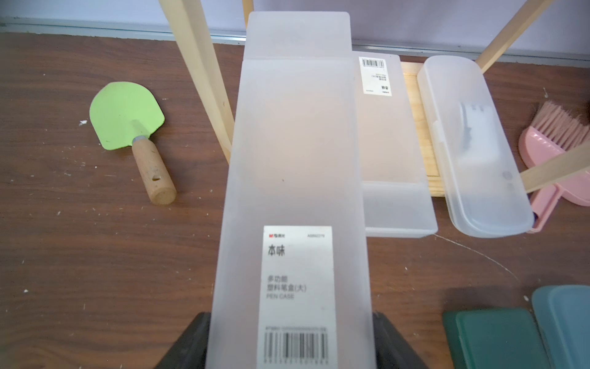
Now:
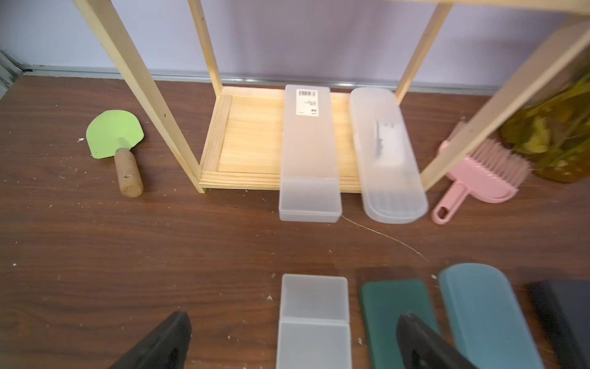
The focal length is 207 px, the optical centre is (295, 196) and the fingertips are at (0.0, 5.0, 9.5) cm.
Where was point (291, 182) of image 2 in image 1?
[371, 188]
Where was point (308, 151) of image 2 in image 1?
[385, 145]
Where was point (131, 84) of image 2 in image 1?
[192, 59]
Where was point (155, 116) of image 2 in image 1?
[214, 104]
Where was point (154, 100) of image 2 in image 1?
[215, 82]
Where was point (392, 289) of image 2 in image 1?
[493, 322]
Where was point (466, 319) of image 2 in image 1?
out of view
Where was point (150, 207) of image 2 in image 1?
[184, 213]
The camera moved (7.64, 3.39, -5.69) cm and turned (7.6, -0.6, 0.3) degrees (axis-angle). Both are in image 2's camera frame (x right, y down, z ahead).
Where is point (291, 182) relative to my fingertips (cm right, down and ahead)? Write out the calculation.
Same point in image 1: (371, 188)
Lens distortion: small
With the camera's turn undone = (371, 188) rotated by (-7.6, 0.6, -0.3) degrees = (374, 215)
Shift in x = 374 − 291 = 83 px
Pixels from centre = 374 − 295 = 79 px
Depth = (focal length × move right − pixels from centre × move ahead) / shift = (207 × 7.64 − 79 × (-5.69)) / 83 = (1581.48 − (-449.51)) / 83 = 2030.99 / 83 = 24.5 cm
Right of the camera = (x − centre x) × depth / focal length = (291 − 295) × 24.5 / 207 = -0.5 cm
Down from the camera = (y − centre y) × depth / focal length = (182 − 196) × 24.5 / 207 = -1.7 cm
From the fingertips = (right, down, depth) − fingertips = (-0.5, -1.7, 24.5) − (0.0, 5.0, 9.5) = (-0.5, -6.7, 15.0) cm
Would closing now pinch that exact spot? no
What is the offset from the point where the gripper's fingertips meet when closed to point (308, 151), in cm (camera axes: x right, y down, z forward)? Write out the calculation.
Same point in image 1: (385, 145)
Lens distortion: small
With the camera's turn undone = (385, 145) rotated by (-7.6, 0.6, -0.3) degrees = (385, 173)
Shift in x = 385 − 308 = 77 px
Pixels from centre = 385 − 295 = 90 px
Depth = (focal length × move right − pixels from centre × move ahead) / shift = (207 × 7.64 − 90 × (-5.69)) / 77 = (1581.48 − (-512.1)) / 77 = 2093.58 / 77 = 27.2 cm
Right of the camera ≈ 1.7 cm
Down from the camera ≈ -5.5 cm
From the fingertips = (right, down, depth) − fingertips = (1.7, -5.5, 27.2) − (0.0, 5.0, 9.5) = (1.7, -10.5, 17.7) cm
Would closing now pinch that exact spot? no
